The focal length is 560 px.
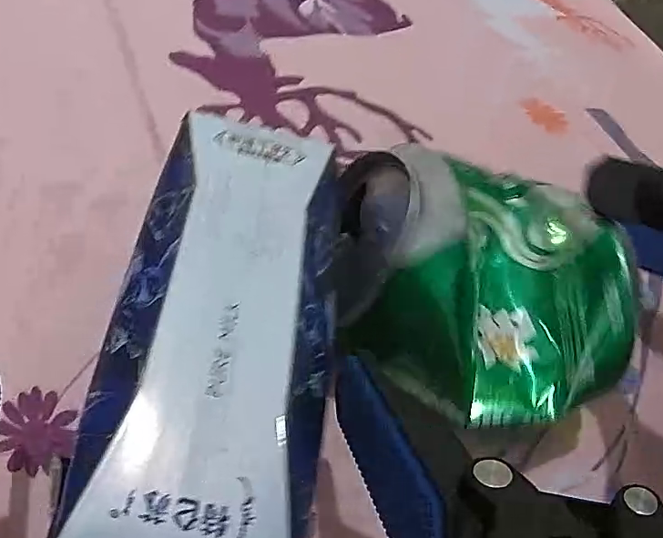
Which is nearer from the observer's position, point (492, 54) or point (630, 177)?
point (630, 177)

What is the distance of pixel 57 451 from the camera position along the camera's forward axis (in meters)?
0.132

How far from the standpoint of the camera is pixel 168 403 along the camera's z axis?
0.329 feet

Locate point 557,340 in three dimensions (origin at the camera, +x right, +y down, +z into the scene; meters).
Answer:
(0.065, 0.020, 0.149)

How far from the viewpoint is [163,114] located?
0.216 metres

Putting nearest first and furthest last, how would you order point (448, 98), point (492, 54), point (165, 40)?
1. point (165, 40)
2. point (448, 98)
3. point (492, 54)

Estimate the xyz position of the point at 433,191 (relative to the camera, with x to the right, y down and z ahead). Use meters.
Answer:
(0.028, -0.020, 0.147)

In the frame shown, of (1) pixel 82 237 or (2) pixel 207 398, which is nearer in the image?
(2) pixel 207 398

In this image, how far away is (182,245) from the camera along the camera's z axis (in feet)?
0.399

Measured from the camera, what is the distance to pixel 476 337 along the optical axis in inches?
5.55

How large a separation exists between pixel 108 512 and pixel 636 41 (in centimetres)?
57.6

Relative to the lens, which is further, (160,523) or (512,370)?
(512,370)

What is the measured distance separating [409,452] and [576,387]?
0.083 metres

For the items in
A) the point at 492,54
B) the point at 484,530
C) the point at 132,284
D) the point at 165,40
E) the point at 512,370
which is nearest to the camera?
the point at 484,530

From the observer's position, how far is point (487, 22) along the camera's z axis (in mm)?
367

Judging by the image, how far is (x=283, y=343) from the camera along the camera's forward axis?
116 millimetres

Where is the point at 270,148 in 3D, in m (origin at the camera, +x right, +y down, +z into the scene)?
(-0.016, -0.032, 0.148)

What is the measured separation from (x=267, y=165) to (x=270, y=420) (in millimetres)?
68

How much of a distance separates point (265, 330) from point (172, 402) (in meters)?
0.025

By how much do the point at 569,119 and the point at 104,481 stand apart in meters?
0.321

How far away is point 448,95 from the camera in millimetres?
287

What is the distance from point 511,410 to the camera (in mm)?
140

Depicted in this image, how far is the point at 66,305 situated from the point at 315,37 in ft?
0.663
